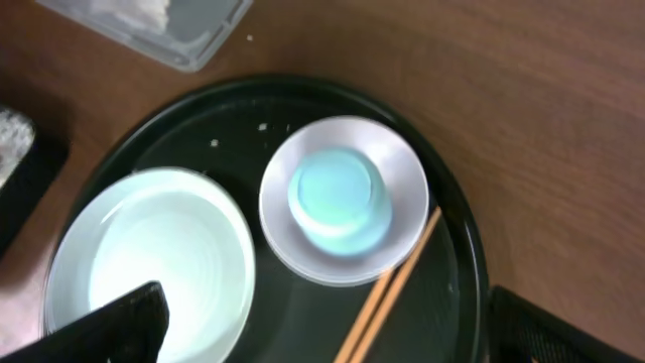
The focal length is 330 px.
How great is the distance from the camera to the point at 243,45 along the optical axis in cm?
35.0

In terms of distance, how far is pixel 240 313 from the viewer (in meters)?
0.262

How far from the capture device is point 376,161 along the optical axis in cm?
25.4

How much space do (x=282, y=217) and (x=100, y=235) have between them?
18.6 cm

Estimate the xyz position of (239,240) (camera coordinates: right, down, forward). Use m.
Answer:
(-0.068, 0.051, 0.278)

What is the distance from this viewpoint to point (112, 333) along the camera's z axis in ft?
0.233

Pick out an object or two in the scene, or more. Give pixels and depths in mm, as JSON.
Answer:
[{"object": "small white bowl", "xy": [403, 192], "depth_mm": 238}, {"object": "blue cup", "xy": [338, 196], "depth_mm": 191}]

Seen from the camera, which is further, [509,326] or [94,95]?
[94,95]

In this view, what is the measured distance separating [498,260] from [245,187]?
219 millimetres

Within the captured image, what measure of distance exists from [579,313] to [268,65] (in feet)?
1.110

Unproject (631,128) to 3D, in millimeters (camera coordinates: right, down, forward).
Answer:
(252, -42, 262)

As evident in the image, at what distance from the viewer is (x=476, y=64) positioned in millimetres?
300

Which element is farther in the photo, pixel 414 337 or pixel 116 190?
pixel 116 190

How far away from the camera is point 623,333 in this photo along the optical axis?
22.5cm

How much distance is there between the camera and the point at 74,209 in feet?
0.995

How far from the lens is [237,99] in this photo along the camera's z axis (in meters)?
0.324

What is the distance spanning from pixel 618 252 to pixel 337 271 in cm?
20.9

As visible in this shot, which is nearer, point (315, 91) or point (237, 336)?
point (237, 336)
